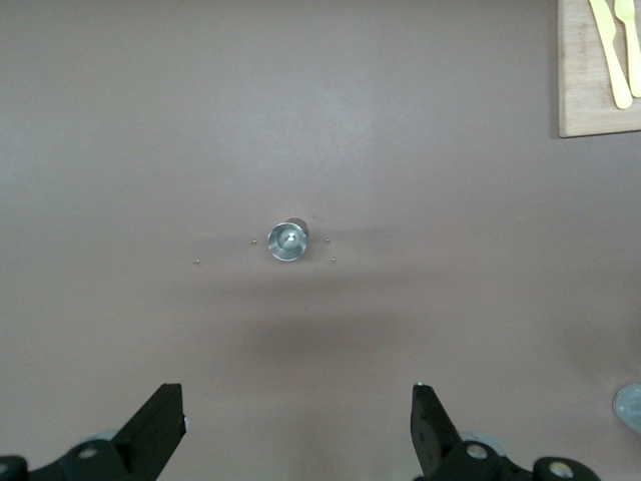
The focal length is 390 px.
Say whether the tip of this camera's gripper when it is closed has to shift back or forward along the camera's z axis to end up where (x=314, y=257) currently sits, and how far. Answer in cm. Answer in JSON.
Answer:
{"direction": "forward", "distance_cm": 43.7}

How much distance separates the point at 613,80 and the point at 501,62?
157mm

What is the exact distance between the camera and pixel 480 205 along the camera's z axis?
1.943 ft

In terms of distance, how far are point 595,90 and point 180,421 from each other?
26.22 inches

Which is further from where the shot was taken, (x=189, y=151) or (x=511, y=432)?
(x=511, y=432)

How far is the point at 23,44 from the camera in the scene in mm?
552

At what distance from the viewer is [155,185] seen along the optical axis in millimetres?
583

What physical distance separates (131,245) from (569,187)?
0.678 meters

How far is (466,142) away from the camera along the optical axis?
0.579 m

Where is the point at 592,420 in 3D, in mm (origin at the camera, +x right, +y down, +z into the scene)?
(449, 294, 644)

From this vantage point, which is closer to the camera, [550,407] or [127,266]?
[127,266]

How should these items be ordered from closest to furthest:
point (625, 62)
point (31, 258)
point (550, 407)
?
point (625, 62), point (31, 258), point (550, 407)

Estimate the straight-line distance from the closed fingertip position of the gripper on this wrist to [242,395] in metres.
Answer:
0.518

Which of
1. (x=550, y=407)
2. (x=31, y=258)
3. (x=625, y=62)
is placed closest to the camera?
(x=625, y=62)

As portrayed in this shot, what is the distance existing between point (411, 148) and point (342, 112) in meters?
0.116

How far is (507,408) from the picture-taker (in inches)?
25.19

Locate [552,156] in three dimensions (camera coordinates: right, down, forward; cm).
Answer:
(34.5, -13.3, 58.2)

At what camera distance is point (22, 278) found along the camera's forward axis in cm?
60.0

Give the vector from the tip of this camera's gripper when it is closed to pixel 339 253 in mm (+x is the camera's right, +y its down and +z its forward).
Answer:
(33, -50, 437)

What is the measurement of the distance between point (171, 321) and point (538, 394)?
2.003ft

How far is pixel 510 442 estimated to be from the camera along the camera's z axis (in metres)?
0.649

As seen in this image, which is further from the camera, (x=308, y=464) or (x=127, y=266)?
(x=308, y=464)

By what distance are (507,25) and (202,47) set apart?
17.37 inches

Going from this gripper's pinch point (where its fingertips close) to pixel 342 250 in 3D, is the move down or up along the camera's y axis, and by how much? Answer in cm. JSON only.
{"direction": "up", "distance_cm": 5.4}

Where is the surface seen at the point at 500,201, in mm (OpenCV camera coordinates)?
(269, -66, 591)

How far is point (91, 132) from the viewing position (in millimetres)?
571

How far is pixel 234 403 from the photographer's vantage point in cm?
63.4
